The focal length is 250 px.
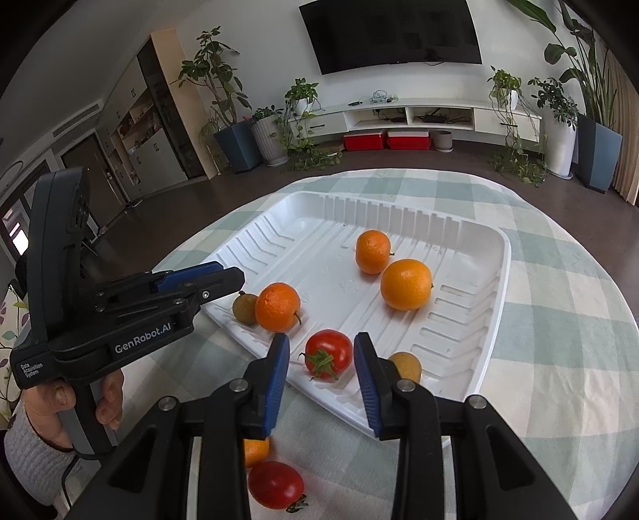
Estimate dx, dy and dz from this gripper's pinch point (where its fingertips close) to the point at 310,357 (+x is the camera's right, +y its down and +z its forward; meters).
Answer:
(-0.007, 0.012, 0.016)

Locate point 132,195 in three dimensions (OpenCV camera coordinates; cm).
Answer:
(-393.2, -172.7, 380.5)

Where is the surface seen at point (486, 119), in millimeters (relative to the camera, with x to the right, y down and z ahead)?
(1117, -1064, 1100)

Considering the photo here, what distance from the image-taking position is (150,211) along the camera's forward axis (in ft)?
9.220

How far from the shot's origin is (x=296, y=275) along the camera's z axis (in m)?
0.245

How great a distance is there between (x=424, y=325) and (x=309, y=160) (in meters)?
1.961

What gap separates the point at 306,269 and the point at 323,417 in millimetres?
147

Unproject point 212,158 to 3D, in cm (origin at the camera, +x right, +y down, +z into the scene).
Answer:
(-133.9, -148.1, 257.6)

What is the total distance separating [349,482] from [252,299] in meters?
0.157

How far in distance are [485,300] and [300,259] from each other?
0.183 meters

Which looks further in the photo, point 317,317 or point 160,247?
point 160,247

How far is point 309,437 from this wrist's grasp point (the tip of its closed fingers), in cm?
6.4

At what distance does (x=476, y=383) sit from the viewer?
0.336 feet

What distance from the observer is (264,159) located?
2.170 metres

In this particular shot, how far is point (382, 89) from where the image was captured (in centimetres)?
153.7

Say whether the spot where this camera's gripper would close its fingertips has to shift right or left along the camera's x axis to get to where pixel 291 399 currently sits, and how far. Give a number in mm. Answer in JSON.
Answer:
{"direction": "left", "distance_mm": 21}

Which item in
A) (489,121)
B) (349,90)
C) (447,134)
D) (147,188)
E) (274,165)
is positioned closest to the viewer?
(489,121)

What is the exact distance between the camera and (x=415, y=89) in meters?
1.424

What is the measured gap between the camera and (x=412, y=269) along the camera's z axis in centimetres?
16.4

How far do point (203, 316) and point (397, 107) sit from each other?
1.841 meters

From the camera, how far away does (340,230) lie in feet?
0.917

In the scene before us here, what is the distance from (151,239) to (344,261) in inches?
95.70

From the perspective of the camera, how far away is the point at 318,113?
66.57 inches

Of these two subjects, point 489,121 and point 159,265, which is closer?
point 159,265

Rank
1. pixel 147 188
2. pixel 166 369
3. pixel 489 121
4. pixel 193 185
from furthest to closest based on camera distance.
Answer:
pixel 147 188
pixel 193 185
pixel 489 121
pixel 166 369

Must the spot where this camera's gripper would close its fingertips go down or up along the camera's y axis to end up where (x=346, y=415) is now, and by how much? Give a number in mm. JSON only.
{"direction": "down", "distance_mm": 35}
